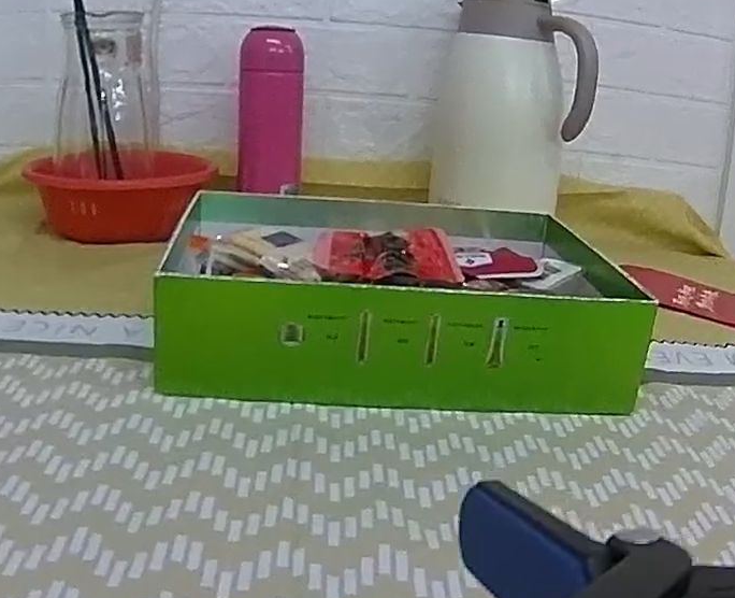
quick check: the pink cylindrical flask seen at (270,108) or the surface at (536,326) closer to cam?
The surface at (536,326)
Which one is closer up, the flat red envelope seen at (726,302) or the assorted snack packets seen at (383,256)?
The assorted snack packets
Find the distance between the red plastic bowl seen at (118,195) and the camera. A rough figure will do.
656 mm
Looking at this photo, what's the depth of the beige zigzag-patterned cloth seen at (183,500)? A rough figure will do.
333 mm
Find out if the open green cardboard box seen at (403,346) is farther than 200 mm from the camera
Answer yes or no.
Yes
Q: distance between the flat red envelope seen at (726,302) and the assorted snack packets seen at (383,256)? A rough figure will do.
370 mm
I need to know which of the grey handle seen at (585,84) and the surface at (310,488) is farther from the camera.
The grey handle seen at (585,84)
